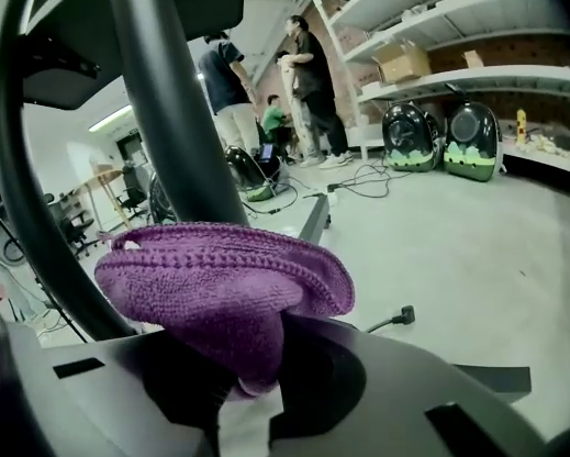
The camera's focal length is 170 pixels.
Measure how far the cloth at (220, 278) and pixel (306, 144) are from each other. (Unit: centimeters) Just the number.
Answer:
221.3
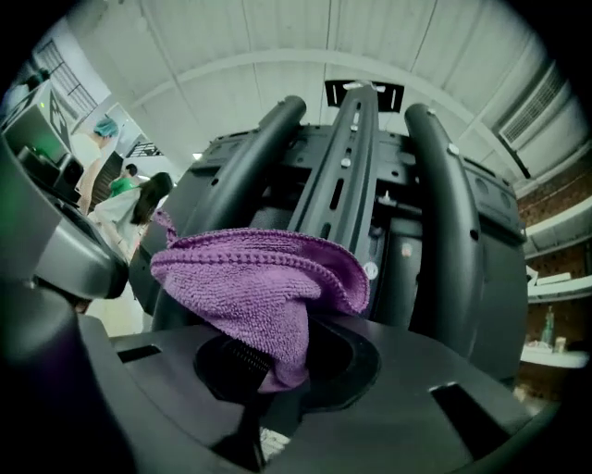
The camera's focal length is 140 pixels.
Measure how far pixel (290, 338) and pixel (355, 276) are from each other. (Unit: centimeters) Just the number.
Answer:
6.2
